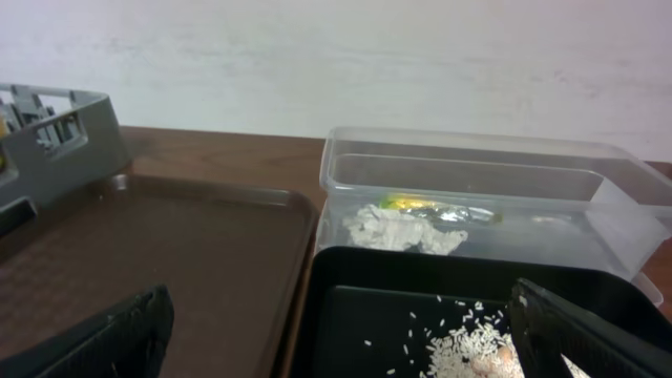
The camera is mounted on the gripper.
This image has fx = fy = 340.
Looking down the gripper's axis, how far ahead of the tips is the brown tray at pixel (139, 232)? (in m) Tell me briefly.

Still 0.243 m.

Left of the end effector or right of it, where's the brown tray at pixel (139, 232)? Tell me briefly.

Left for the brown tray at pixel (139, 232).

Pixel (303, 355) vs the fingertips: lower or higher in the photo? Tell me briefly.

Pixel (303, 355) is lower in the photo.

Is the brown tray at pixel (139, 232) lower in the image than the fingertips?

No.

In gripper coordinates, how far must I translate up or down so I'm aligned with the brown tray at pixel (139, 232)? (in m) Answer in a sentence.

Move the gripper 0.128 m down.

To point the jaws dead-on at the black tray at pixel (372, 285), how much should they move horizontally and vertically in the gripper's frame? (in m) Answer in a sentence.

It's 0.035 m right and 0.143 m down in the gripper's frame.

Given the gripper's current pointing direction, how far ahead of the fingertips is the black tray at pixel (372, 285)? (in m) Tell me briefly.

Estimated 0.179 m.

